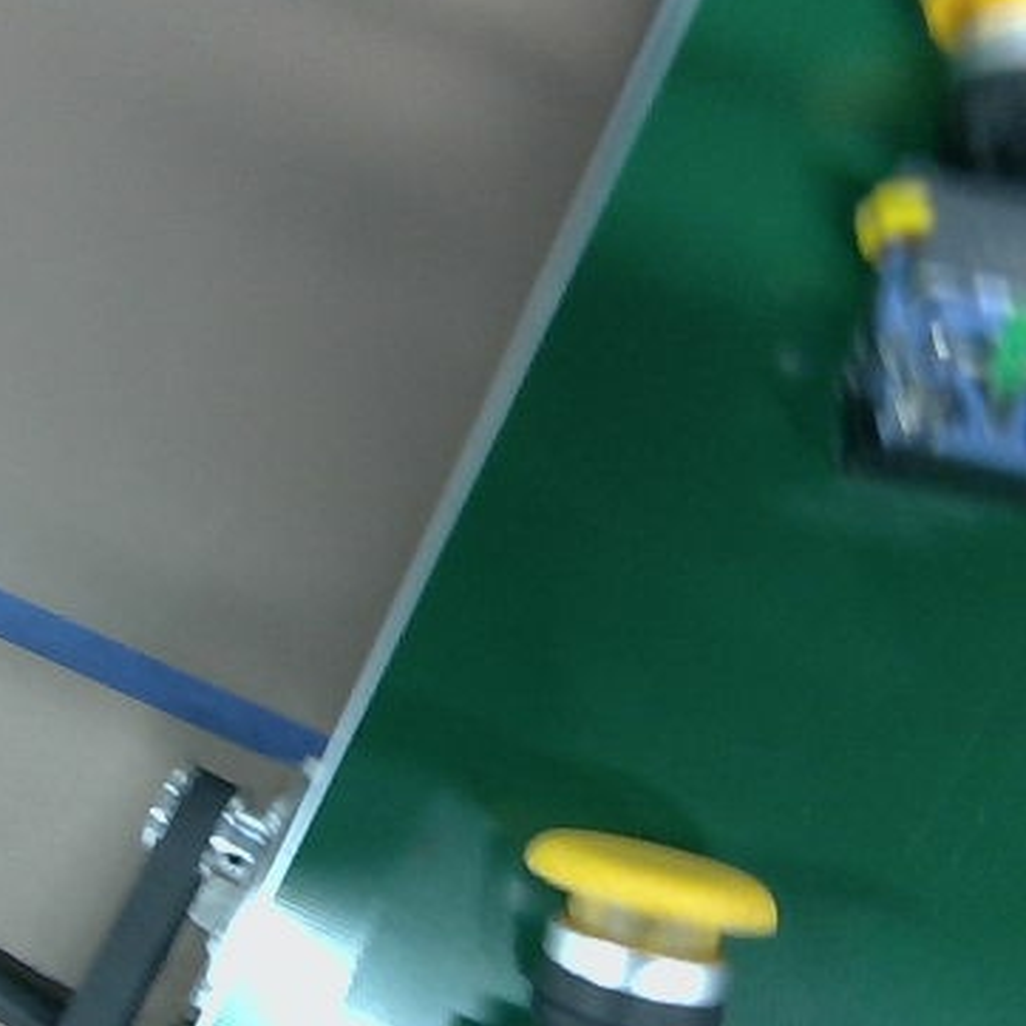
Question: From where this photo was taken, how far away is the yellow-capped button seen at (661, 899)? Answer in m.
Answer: 0.206 meters

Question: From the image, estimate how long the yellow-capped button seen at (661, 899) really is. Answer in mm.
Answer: 41 millimeters

